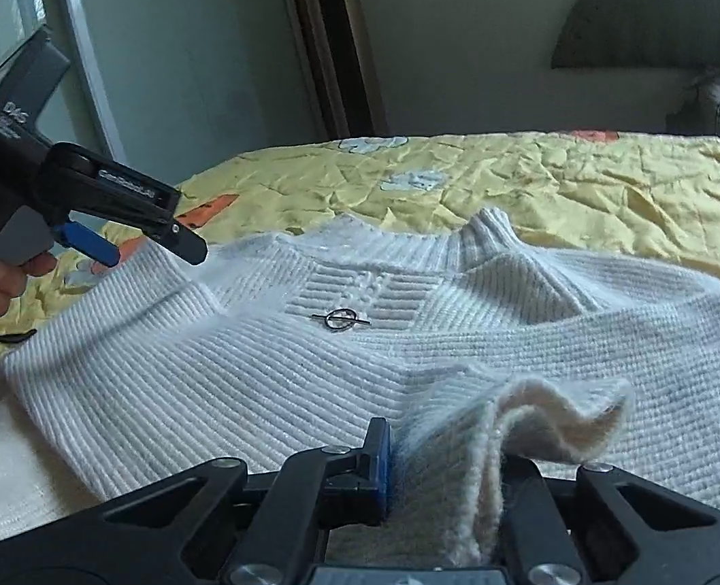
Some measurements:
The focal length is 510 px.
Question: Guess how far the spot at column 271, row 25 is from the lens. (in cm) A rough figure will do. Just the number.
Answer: 135

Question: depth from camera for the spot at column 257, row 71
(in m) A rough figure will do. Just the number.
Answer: 1.33

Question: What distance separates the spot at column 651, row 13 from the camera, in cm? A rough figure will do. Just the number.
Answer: 98

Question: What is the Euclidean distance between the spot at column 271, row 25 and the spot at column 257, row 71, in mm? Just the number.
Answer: 171

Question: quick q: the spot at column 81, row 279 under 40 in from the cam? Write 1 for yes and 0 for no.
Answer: 1

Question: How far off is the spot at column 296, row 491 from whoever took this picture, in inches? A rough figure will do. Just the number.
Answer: 3

